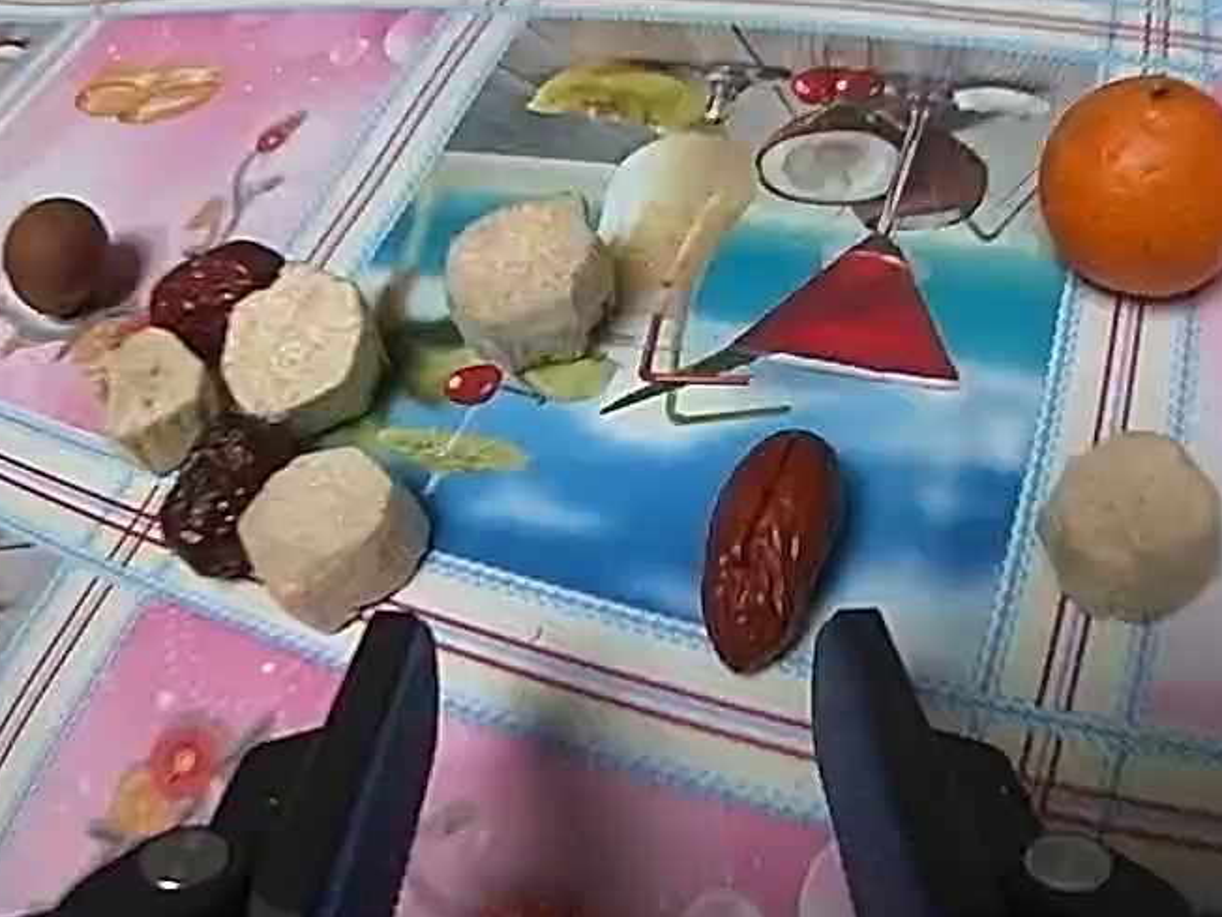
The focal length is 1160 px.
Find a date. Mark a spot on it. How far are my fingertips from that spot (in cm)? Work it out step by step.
Where the fingertips would meet: pixel (627, 675), depth ≈ 12.9 cm
Date: pixel (780, 505), depth ≈ 14.3 cm
Ahead = object depth - fingertip depth = 14.3 - 12.9 = 1.4 cm
Right of the fingertips ≈ 1.9 cm
Down from the fingertips ≈ -1.8 cm
Straight-line distance = √(ahead² + right² + down²) = √(1.4² + 1.9² + (-1.8)²) = 3.0 cm
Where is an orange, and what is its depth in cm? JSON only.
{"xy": [1146, 192], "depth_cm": 14.8}
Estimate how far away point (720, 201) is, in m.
0.199
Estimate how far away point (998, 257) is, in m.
0.177
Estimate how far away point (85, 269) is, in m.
0.212
